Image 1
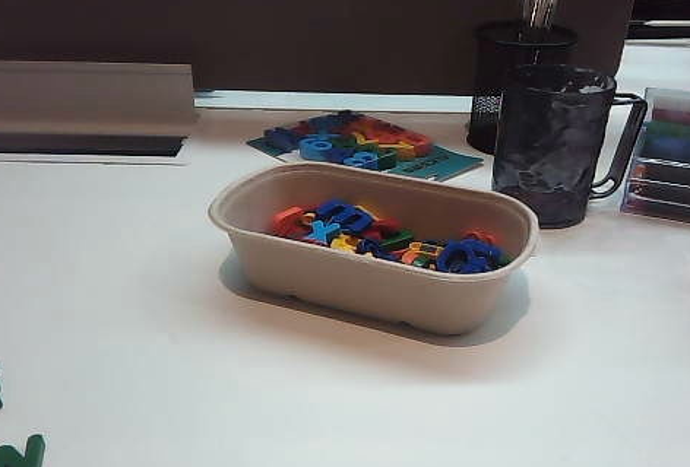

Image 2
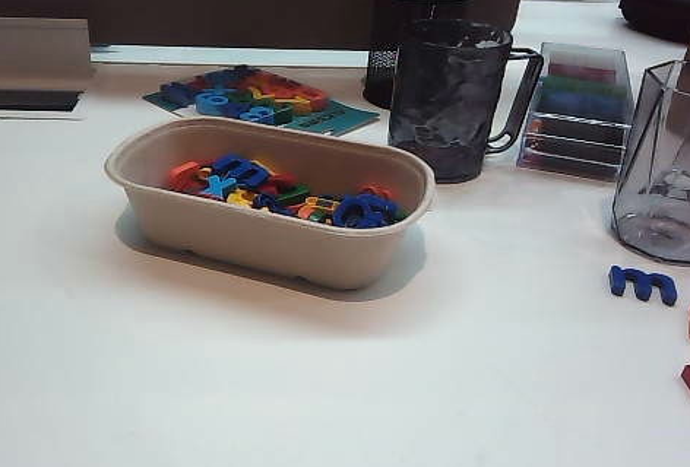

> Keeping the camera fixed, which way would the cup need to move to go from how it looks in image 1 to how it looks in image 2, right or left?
left
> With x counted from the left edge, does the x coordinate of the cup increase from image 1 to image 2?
no
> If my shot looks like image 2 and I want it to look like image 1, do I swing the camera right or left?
left
